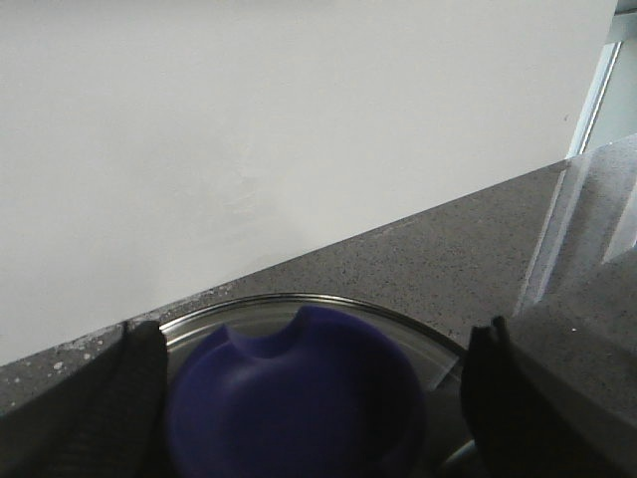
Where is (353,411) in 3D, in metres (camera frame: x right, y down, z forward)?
(0.008, 0.046, 0.119)

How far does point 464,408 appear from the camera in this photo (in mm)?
106

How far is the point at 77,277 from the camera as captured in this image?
36.1 cm

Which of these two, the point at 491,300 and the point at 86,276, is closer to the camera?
the point at 86,276

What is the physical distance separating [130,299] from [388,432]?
32.8cm

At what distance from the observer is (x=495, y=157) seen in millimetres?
601

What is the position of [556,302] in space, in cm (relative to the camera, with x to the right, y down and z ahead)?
(21.6, 7.5, 45.0)

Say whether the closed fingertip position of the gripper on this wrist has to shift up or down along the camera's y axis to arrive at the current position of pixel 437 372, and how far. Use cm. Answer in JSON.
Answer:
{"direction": "down", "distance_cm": 2.6}

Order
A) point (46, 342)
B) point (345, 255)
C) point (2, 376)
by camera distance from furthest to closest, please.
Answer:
point (345, 255)
point (46, 342)
point (2, 376)

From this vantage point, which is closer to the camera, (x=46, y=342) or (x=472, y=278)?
(x=46, y=342)

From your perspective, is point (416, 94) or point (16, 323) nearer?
point (16, 323)

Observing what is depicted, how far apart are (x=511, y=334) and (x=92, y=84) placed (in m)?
0.367

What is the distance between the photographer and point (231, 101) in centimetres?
36.7

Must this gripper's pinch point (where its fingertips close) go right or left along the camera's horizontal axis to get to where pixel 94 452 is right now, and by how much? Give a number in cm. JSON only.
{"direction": "left", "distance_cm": 3.2}

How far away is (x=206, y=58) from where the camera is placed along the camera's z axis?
0.341 metres

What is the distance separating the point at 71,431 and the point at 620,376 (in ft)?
1.388

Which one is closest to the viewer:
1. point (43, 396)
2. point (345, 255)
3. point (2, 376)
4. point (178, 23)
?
point (43, 396)

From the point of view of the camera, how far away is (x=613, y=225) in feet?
1.839

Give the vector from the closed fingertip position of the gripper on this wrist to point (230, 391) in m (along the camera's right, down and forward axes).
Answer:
(-0.021, 0.009, 0.005)

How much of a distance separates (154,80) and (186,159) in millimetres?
63

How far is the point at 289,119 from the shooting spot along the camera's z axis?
403 mm

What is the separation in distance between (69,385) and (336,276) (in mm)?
389

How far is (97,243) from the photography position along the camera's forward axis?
0.358m

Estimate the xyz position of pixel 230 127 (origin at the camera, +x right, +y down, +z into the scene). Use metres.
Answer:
(-0.068, -0.070, 0.377)

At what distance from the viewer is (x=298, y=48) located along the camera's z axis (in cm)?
37.9

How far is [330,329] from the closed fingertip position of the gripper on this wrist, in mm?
19

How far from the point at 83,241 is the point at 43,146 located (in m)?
0.075
